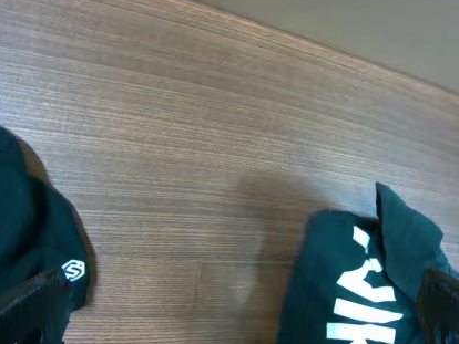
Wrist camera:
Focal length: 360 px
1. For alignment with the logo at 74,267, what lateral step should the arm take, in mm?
Around 139 mm to the left.
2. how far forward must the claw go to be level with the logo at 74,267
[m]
0.151 m forward.
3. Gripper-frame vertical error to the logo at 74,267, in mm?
Shift 135 mm down.
